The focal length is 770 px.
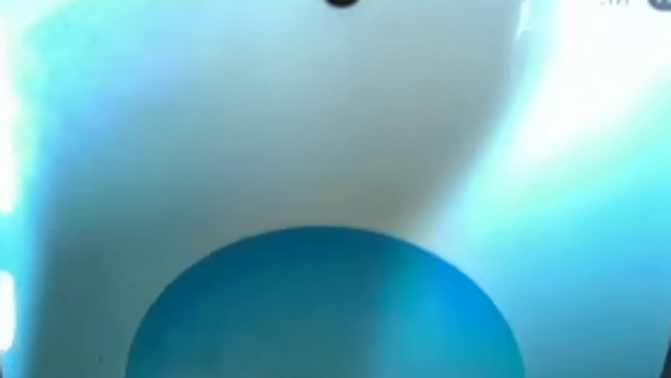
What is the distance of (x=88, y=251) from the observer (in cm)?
6.8

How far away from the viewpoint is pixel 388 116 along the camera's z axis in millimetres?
63

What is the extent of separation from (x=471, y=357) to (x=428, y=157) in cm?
2.0

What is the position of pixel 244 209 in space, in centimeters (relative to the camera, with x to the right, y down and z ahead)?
(-0.8, 0.2, 6.6)

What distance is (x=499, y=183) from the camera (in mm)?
65

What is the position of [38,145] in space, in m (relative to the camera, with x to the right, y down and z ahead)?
(-0.025, -0.004, 0.065)

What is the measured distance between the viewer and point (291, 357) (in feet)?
0.233

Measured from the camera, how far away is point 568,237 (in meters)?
0.067

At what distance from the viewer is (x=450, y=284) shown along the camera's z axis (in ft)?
0.224

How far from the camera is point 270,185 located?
65mm

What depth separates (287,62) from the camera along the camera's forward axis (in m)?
0.062

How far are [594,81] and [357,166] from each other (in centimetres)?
2.0

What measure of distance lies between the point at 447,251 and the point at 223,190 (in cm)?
2.0

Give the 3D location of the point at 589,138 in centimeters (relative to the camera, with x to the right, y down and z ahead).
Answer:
(2.1, -0.4, 6.4)

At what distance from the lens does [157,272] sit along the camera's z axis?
0.068m
